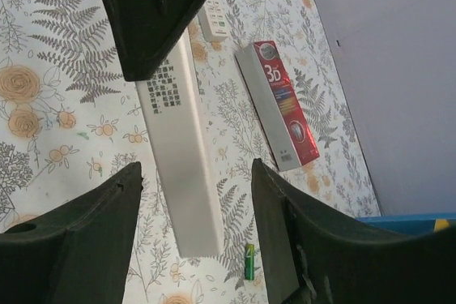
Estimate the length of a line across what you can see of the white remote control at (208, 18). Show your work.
Physical size ≈ 4.0 cm
Edges: (199, 21), (224, 14)
Size in the image = √((224 - 199)² + (21 - 14)²) = 26 px
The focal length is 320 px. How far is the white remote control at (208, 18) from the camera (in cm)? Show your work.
Depth = focal length · physical size / size in the image = 320 · 4.0 / 26 = 49.2 cm
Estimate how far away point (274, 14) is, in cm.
58.8
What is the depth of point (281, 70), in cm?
49.3
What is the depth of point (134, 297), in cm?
31.8
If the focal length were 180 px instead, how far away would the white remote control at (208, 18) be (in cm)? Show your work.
Depth = focal length · physical size / size in the image = 180 · 4.0 / 26 = 27.7 cm
